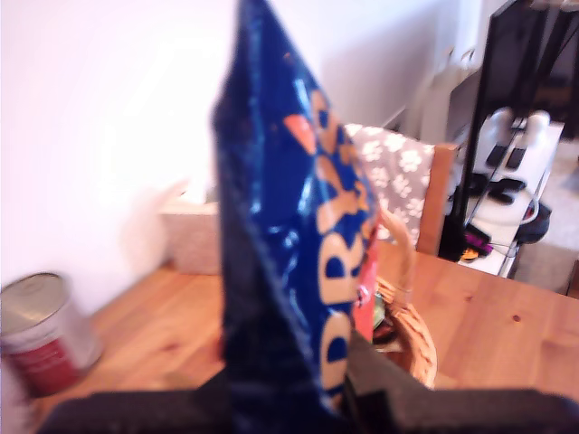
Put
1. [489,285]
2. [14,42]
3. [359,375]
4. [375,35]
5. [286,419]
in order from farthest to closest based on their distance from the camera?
[375,35] → [489,285] → [14,42] → [359,375] → [286,419]

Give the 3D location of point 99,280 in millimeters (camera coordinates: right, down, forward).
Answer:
(-300, 90, 627)

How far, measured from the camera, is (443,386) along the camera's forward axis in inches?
18.71

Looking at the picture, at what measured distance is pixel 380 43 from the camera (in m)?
1.034

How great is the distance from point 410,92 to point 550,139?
0.527 metres

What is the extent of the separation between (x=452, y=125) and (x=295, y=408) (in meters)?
1.351

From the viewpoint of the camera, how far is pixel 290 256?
0.217 feet

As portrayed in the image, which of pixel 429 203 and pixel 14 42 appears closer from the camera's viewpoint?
pixel 14 42

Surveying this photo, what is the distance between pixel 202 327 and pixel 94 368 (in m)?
0.145

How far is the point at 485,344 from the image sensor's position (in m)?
0.515

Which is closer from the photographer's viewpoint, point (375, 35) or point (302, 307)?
point (302, 307)

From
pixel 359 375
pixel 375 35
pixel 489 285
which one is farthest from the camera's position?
pixel 375 35

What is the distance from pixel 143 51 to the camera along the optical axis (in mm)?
572

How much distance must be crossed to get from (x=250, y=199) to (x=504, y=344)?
0.545 meters

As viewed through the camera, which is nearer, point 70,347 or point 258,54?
point 258,54

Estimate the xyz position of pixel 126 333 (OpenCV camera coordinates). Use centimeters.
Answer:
(-24.3, 16.0, 59.0)

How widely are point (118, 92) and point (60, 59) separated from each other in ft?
0.275

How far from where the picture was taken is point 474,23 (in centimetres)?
150.0

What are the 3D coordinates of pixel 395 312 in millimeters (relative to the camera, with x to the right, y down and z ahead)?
(103, 93, 420)

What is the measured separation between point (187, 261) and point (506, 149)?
3.881 ft

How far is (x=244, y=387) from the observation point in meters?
0.062

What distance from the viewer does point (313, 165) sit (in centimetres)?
7.2

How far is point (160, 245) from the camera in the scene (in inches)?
27.54
